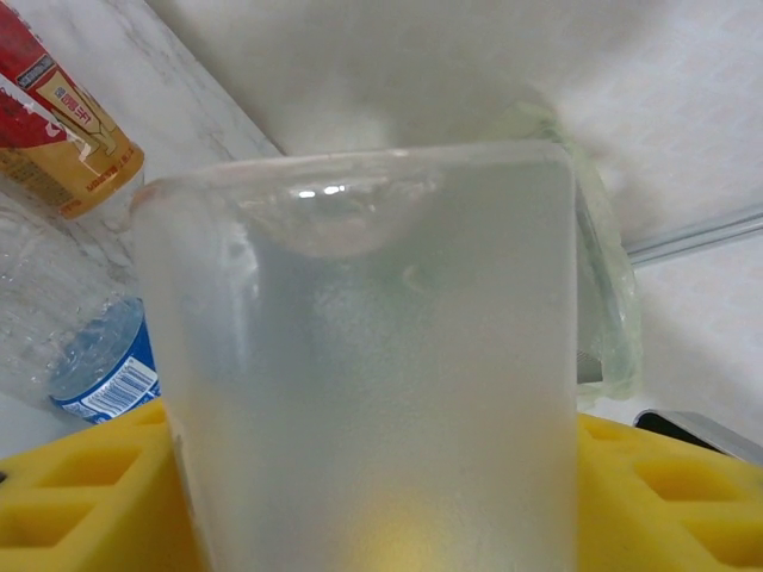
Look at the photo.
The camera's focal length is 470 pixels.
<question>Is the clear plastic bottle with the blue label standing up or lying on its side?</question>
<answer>It looks upright</answer>
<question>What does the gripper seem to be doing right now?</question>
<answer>It seems to be holding a frosted plastic container, perhaps to pick it up or move it.</answer>
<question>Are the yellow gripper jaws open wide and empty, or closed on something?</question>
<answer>The yellow jaws are closed on a frosted, translucent object.</answer>
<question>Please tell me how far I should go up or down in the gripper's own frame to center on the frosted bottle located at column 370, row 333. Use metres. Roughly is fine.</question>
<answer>up 0.04</answer>
